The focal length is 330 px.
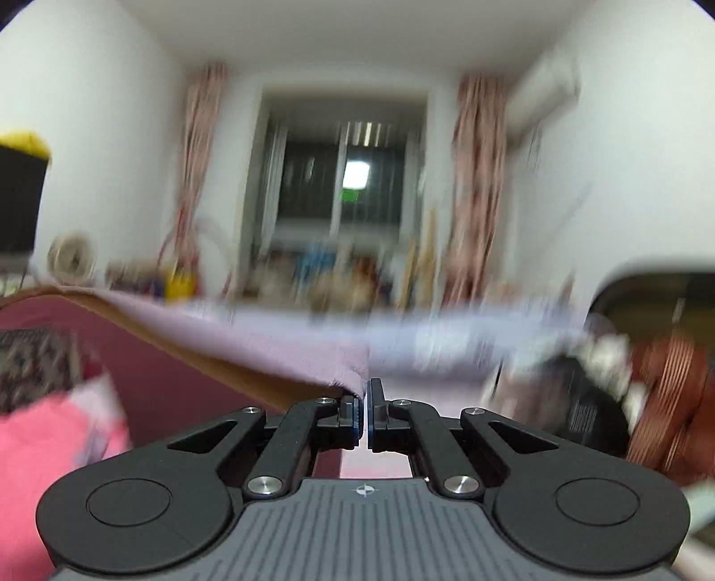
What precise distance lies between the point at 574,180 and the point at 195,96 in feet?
9.54

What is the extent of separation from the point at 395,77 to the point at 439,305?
76.45 inches

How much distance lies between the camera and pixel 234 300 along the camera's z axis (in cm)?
244.8

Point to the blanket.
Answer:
(40, 443)

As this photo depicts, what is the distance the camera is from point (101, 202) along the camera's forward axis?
1.60m

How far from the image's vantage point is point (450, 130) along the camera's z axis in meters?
2.35

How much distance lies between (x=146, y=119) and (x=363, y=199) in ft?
7.16

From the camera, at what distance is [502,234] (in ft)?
8.05

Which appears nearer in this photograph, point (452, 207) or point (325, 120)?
point (452, 207)

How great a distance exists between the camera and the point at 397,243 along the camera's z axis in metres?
3.20

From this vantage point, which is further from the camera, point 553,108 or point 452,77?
point 452,77

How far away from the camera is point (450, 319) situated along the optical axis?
1.27 metres

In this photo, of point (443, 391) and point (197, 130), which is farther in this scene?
point (197, 130)

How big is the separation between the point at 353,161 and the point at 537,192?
185.3 centimetres

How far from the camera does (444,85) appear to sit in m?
2.31

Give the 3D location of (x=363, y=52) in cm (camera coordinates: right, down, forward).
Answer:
(-1.9, -205.1, 209.1)

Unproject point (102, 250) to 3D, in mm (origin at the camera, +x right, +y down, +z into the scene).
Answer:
(-1789, -403, 1719)

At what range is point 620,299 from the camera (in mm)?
1186
